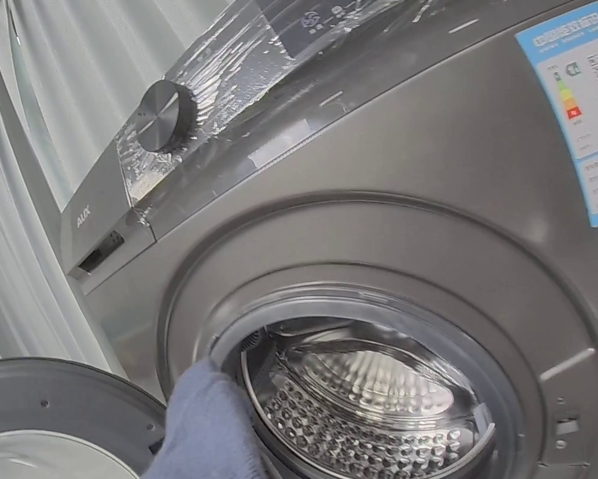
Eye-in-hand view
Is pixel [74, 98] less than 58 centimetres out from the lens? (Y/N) N
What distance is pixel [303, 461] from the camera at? about 37.5 centimetres
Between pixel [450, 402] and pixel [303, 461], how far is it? about 30.1 centimetres
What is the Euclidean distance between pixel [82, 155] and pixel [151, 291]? about 109.9 centimetres
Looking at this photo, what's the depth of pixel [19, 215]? about 114.6 centimetres
